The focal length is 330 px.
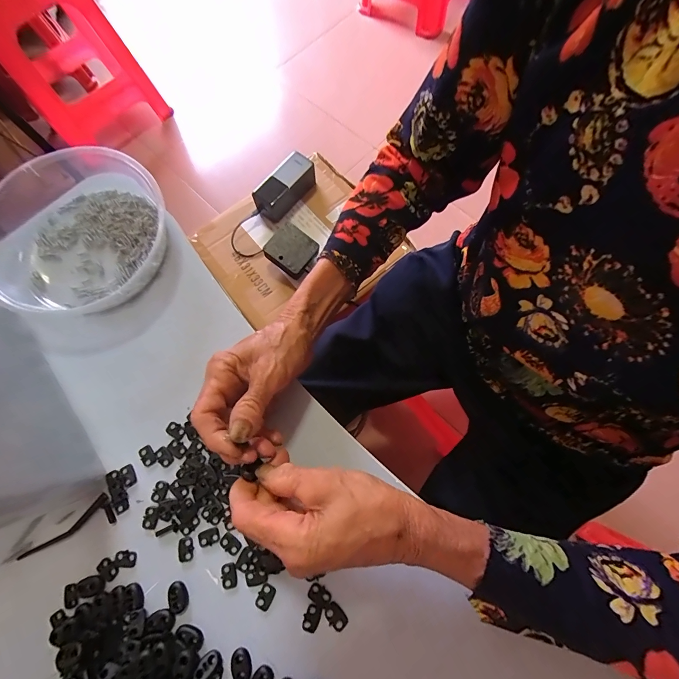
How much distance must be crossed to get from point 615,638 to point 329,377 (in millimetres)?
329

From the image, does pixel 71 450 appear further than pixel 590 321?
Yes

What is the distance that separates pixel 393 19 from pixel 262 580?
82.80 inches

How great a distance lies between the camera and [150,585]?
27.9cm

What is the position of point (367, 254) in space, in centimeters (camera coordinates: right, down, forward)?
(2.9, -8.8, 34.1)

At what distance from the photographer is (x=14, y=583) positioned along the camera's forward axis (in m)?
0.283

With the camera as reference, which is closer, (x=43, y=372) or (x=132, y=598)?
(x=132, y=598)

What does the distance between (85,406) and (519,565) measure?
38.8 cm

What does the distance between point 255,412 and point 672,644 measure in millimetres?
279

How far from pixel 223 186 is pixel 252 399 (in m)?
1.657

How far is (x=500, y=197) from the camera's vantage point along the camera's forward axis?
27.9 centimetres

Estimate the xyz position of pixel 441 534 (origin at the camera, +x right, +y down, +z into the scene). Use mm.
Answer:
(64, 123, 209)

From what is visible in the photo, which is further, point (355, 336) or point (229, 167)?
point (229, 167)

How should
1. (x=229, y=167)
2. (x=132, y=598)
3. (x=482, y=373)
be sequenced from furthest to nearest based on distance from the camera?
(x=229, y=167), (x=482, y=373), (x=132, y=598)

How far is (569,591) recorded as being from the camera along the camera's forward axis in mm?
205

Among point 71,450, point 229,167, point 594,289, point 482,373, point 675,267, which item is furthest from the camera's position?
point 229,167

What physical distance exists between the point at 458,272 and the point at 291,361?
291 millimetres

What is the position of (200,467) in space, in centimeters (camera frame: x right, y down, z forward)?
(-12.7, 11.6, 30.0)

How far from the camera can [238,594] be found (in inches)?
10.81

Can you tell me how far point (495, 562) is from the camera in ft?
0.675

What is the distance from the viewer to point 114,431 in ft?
1.043

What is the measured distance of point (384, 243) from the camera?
351mm

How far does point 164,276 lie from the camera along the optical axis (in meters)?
0.361
